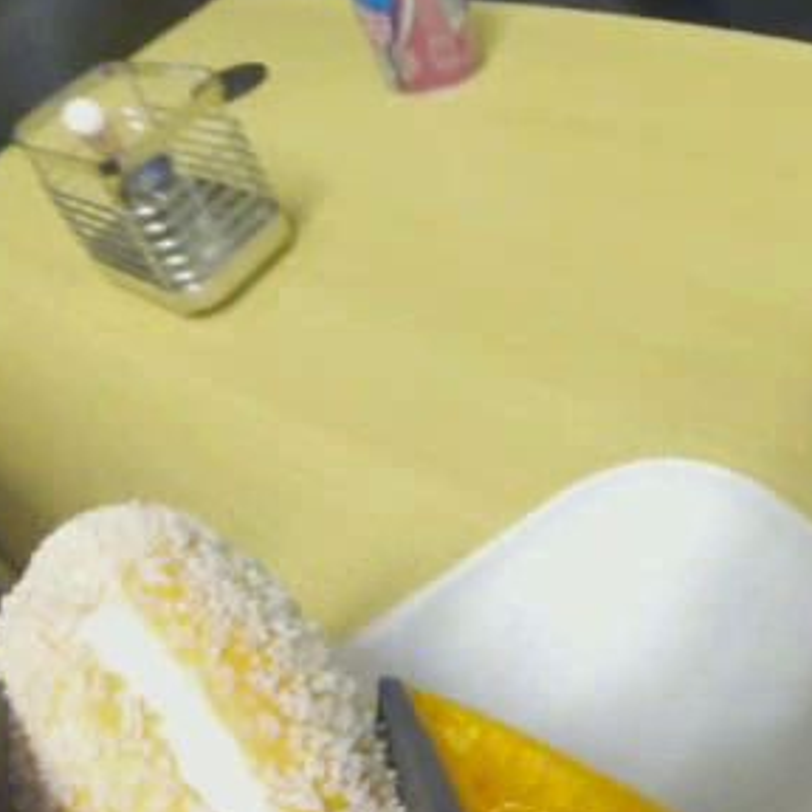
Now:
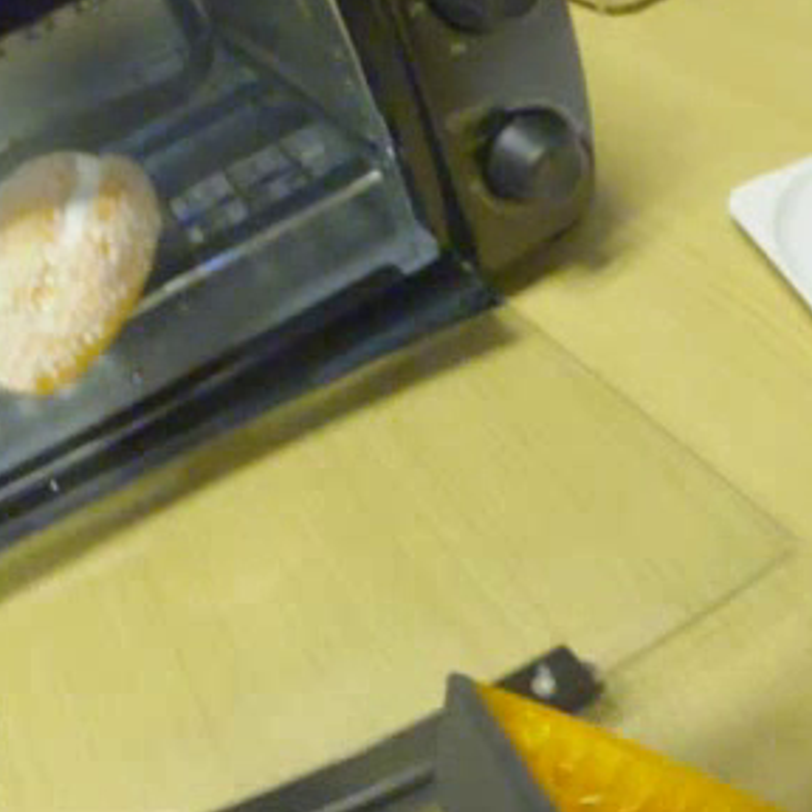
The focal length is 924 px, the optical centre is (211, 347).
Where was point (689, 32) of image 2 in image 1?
[298, 334]
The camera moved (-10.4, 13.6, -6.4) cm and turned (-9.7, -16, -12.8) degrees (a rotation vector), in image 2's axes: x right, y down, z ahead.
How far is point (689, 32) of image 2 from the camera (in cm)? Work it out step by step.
Match in image 1: (298, 334)
Lens distortion: too large to triangulate
Estimated depth ≈ 39.7 cm
